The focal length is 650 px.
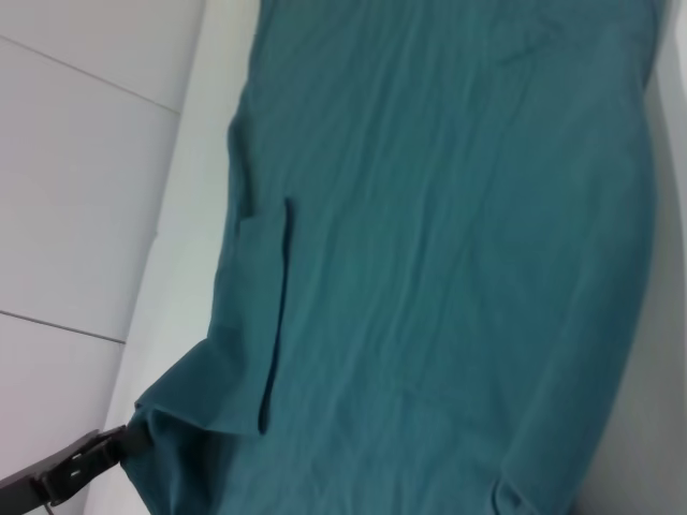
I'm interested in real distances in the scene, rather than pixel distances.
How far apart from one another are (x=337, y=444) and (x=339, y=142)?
0.226 metres

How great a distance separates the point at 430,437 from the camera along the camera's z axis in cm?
29.0

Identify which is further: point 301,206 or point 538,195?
point 301,206

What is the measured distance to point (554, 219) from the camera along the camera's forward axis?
26.9cm

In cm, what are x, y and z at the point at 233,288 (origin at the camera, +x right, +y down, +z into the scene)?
(-9.8, 2.3, 54.7)

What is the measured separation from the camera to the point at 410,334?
327mm

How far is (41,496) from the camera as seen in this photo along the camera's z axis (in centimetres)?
45.4

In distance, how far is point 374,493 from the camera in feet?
1.027

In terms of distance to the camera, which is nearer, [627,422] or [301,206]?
[627,422]

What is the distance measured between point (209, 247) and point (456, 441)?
47.8 cm

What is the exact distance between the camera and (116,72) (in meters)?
1.018

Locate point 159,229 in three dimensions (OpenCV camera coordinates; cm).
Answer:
(-27.5, -4.6, 94.4)

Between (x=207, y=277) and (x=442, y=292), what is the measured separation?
41.0 centimetres

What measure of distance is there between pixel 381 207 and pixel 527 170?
119 millimetres

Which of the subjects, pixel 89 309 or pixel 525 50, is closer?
pixel 525 50

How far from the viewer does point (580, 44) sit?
0.288 metres

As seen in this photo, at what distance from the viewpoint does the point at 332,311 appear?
405mm
